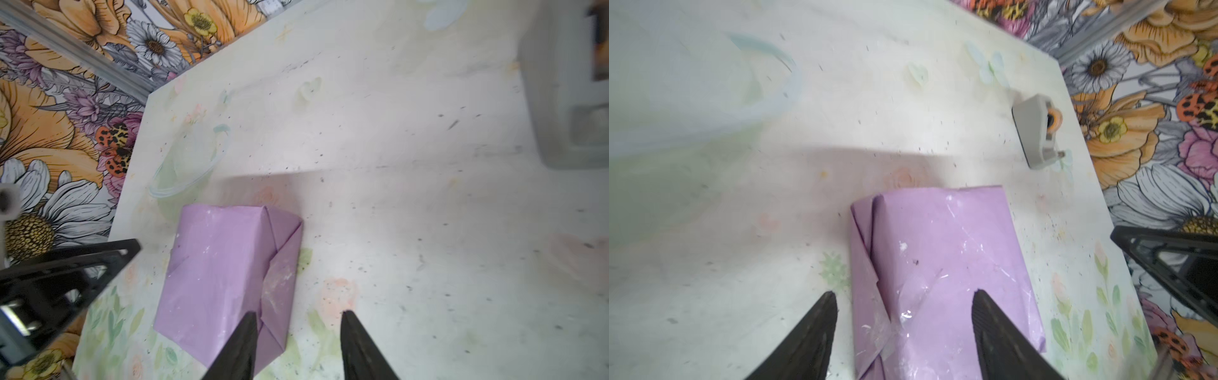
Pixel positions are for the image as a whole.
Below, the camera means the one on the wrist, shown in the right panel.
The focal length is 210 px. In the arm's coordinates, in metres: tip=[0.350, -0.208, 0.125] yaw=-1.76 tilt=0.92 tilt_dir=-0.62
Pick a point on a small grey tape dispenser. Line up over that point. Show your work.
Small grey tape dispenser: pixel (1034, 131)
Spot straight below the gripper: (841, 286)
Error right in the image ≈ 0.308 m
Error up in the image ≈ 0.221 m
Image right, in the arm's axes = (cos(yaw), sin(yaw)) = (cos(-1.76), sin(-1.76)) = (-0.188, -0.982)
Image up, in the arm's axes = (-sin(yaw), cos(yaw)) = (0.982, -0.188)
Move = error right * image right + error up * image up = 0.308 * (-0.188, -0.982) + 0.221 * (0.982, -0.188) = (0.159, -0.344) m
New position = tip + move = (0.350, -0.208) + (0.159, -0.344) = (0.509, -0.552) m
Distance to move = sqrt(0.159^2 + (-0.344)^2) = 0.379 m
Lined up before moving (within 0.02 m)? 0.379 >= 0.02, so no
